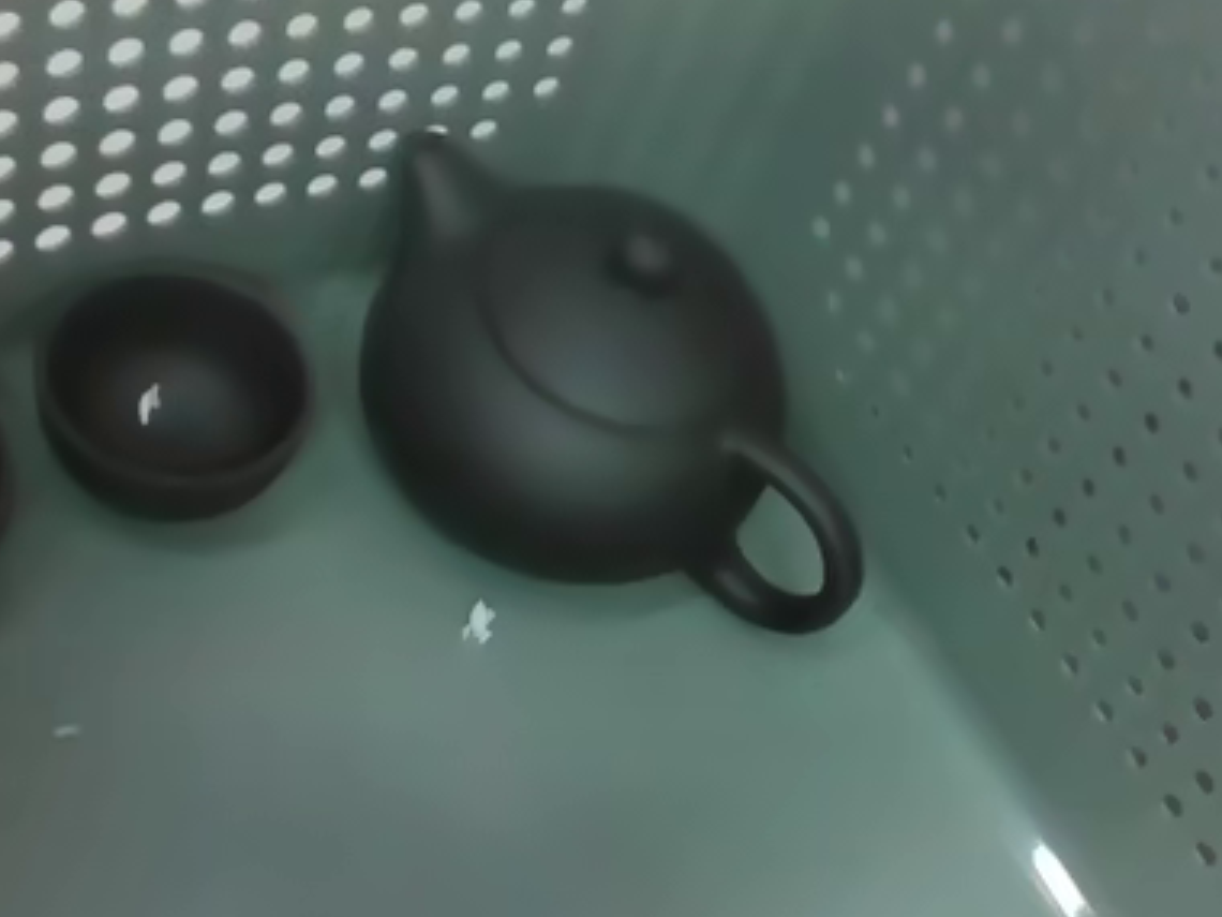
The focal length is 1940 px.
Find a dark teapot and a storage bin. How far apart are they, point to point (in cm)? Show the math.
Dark teapot: at (570, 368), depth ≈ 34.0 cm
Storage bin: at (172, 902), depth ≈ 31.4 cm
Difference in the image plane ≈ 10.8 cm
Depth difference = 34.0 - 31.4 = 2.6 cm
Straight-line distance = sqrt(difference in the image plane^2 + depth difference^2) = sqrt(10.8^2 + 2.6^2) = 11.1 cm
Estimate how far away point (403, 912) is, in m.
0.33
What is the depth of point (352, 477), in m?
0.36
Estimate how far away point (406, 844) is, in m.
0.33
